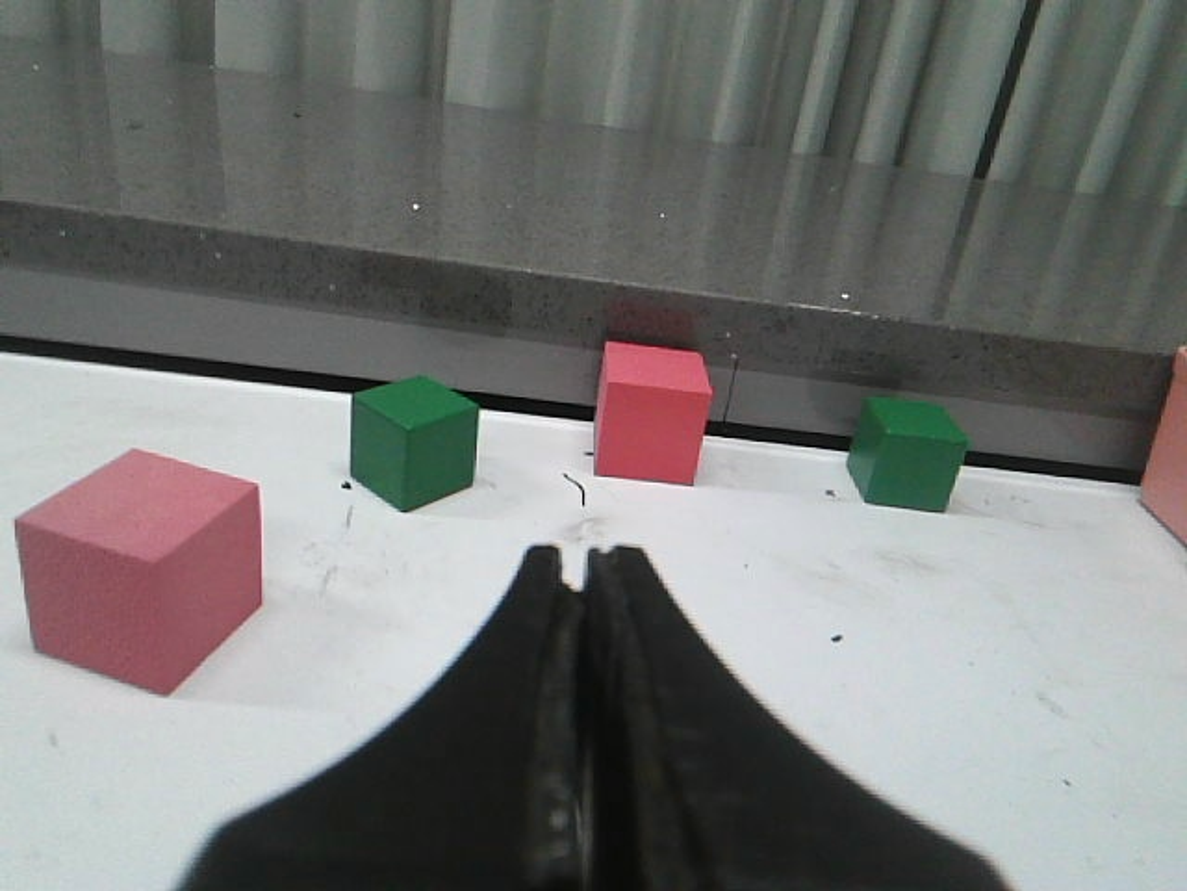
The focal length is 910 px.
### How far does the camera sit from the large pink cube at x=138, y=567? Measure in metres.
roughly 0.316 m

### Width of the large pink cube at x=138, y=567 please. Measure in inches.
roughly 3.7 in

